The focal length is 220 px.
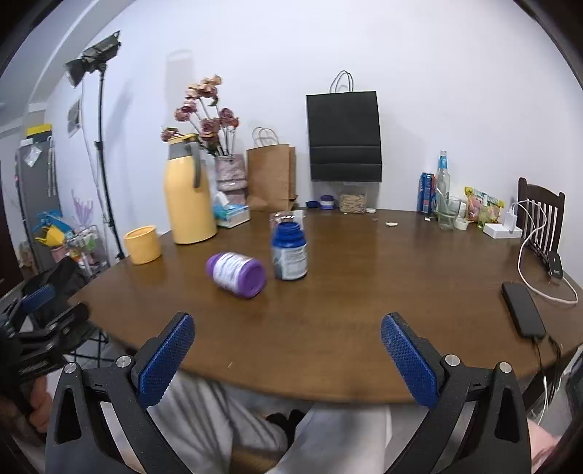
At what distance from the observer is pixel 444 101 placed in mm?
571

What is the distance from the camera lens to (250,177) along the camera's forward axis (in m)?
0.877

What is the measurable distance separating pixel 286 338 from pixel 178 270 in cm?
30.6

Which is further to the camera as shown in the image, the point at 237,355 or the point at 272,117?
the point at 272,117

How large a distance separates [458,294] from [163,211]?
4.307 feet

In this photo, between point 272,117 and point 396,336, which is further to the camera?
point 272,117

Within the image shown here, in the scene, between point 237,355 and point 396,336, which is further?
point 237,355

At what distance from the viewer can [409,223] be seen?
0.661 m

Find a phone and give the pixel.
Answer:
(523, 308)

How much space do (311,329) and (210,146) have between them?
0.786m

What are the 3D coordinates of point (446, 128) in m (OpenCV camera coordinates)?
(0.617, -0.464, 0.619)

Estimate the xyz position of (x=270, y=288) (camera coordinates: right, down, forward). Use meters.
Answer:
(-0.031, 0.072, 0.383)

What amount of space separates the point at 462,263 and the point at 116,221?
6.039ft

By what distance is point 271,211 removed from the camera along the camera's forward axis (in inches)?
33.55

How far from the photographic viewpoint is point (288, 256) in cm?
37.6

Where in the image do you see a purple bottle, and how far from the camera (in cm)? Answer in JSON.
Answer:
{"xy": [236, 274], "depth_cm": 33.1}

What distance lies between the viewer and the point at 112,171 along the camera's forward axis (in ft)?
3.583

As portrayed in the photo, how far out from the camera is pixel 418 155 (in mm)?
709

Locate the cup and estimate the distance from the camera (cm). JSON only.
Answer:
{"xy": [143, 243], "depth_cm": 47.7}

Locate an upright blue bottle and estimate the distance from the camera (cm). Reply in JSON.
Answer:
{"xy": [290, 251], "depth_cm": 37.3}

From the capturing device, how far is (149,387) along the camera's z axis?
56 mm
